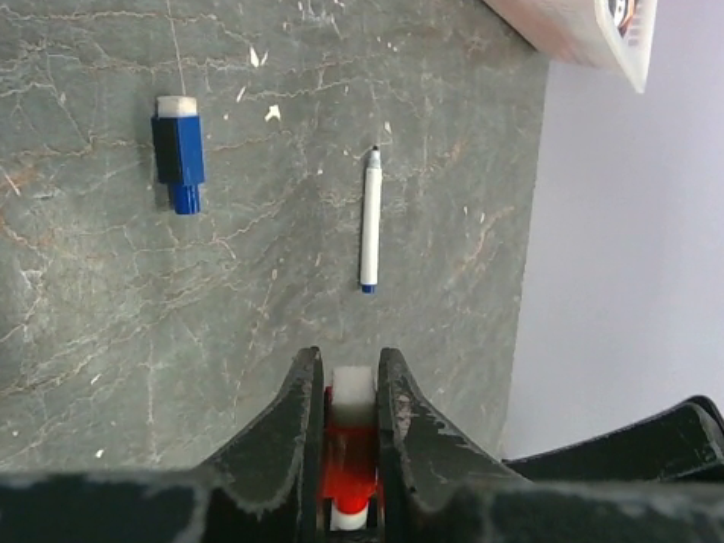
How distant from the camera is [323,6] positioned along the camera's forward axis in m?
0.285

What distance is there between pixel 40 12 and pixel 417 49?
257 mm

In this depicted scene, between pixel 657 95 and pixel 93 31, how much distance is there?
650 mm

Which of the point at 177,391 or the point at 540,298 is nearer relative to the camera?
the point at 177,391

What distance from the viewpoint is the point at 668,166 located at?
0.666 m

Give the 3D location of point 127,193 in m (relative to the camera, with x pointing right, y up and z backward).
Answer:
(-0.080, 0.026, -0.201)

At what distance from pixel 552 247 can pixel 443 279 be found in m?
0.308

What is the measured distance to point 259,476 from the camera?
7.3 cm

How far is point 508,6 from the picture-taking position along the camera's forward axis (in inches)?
17.54

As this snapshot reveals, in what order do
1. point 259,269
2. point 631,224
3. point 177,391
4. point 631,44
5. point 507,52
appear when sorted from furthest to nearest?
1. point 631,224
2. point 631,44
3. point 507,52
4. point 259,269
5. point 177,391

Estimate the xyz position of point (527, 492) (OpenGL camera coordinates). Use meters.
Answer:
(0.009, -0.013, -0.033)

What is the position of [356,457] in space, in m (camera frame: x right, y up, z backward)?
(-0.001, -0.040, -0.128)

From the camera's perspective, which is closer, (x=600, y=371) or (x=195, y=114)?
(x=195, y=114)

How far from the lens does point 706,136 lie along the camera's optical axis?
0.647 metres

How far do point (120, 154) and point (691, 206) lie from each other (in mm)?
643

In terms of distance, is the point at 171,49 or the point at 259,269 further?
the point at 259,269

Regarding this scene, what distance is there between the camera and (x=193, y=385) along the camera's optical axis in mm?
240

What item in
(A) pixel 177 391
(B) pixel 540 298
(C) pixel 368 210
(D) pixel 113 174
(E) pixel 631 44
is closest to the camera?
(D) pixel 113 174

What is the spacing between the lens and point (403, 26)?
361 millimetres

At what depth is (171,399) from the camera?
0.753ft

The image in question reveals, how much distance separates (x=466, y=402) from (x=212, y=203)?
1.307 feet

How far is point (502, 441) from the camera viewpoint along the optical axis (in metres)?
0.726

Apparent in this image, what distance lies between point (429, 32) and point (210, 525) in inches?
15.72
